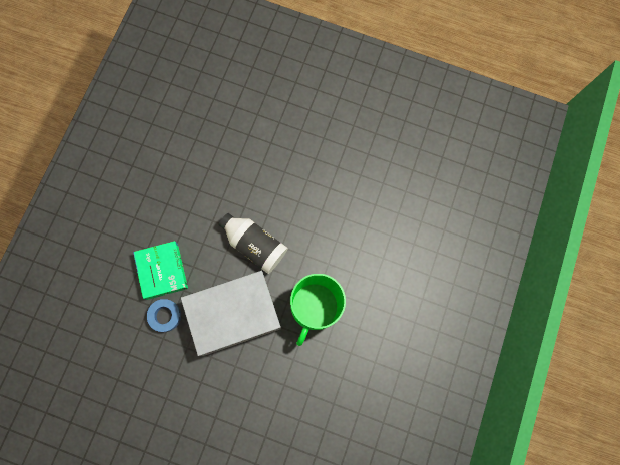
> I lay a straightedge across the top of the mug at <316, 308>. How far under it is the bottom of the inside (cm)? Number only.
10.7
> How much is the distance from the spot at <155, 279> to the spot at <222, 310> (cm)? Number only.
14.6
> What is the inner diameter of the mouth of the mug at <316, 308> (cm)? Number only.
8.7
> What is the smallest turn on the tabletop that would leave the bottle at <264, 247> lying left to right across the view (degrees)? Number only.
37
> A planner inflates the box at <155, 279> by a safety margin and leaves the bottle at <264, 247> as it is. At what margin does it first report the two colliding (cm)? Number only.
8.6
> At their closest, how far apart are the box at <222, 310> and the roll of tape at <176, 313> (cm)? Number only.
1.6
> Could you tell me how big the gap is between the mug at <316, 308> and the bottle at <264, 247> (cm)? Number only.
5.9
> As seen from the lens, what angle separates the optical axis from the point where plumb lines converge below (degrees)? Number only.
13
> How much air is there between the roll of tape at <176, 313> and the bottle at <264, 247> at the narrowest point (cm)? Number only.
14.7
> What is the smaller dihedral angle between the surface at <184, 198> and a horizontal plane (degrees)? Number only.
0
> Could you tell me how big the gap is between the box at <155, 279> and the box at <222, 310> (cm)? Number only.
2.1
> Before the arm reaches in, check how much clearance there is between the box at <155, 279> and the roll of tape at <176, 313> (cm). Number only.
0.9
